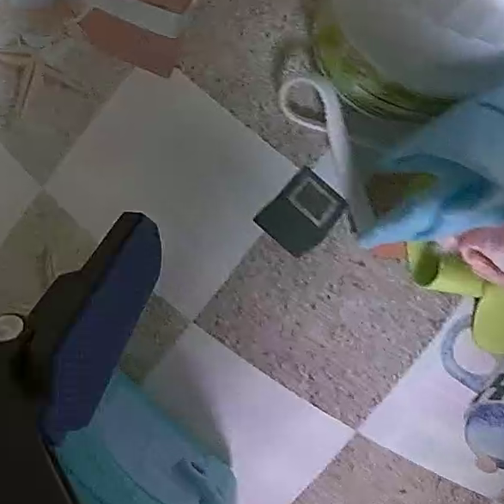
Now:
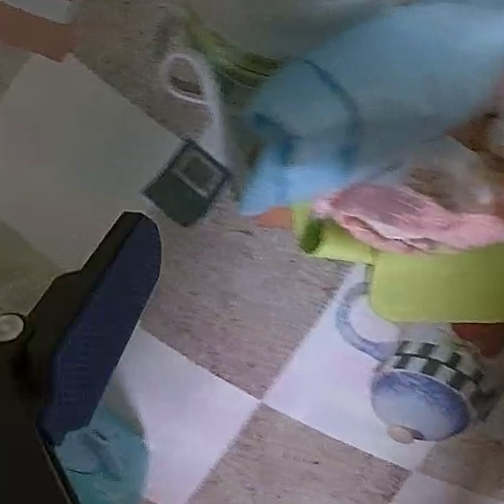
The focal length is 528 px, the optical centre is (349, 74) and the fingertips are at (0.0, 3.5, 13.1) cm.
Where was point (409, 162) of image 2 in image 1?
out of view
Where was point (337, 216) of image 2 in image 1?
[462, 251]
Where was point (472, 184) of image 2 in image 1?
out of view
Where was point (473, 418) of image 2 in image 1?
out of view
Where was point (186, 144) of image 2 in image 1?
[301, 171]
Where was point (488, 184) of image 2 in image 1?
out of view
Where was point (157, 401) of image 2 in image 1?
[248, 428]
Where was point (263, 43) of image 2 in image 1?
[423, 78]
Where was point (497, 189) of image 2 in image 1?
out of view
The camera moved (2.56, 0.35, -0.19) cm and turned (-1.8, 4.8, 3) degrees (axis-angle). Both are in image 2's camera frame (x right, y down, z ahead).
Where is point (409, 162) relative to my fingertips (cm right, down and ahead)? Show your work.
In image 1: out of view, so can't triangulate
Estimated depth ≈ 13.2 cm
Right of the camera = (x − centre x) × depth ÷ focal length = (409 − 349) × 13.2 ÷ 528 = 1.5 cm
Down from the camera = (y − centre y) × depth ÷ focal length = (162 − 74) × 13.2 ÷ 528 = 2.2 cm
From the fingertips = (right, down, depth) − fingertips = (1.5, 2.2, 13.2) − (0.0, 3.5, 13.1) = (1.5, -1.3, 0.1) cm
Between the fingers? maybe
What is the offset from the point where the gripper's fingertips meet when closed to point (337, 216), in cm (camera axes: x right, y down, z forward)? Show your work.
In image 1: (462, 251)
Lens distortion: noticeable, but triangulation still works here
Corrected for the turn = (462, 251) rotated by (1.8, -4.8, -3) degrees = (424, 225)
Parallax in x = 424 − 337 = 87 px
Pixels from centre = 424 − 349 = 75 px
Depth = (focal length × move right − pixels from centre × move ahead) ÷ parallax = (528 × 2.56 − 75 × (-0.19)) ÷ 87 = (1351.68 − (-14.25)) ÷ 87 = 1365.93 ÷ 87 = 15.7 cm
Right of the camera = (x − centre x) × depth ÷ focal length = (337 − 349) × 15.7 ÷ 528 = -0.4 cm
Down from the camera = (y − centre y) × depth ÷ focal length = (216 − 74) × 15.7 ÷ 528 = 4.2 cm
From the fingertips = (right, down, depth) − fingertips = (-0.4, 4.2, 15.7) − (0.0, 3.5, 13.1) = (-0.4, 0.7, 2.6) cm
Between the fingers? no
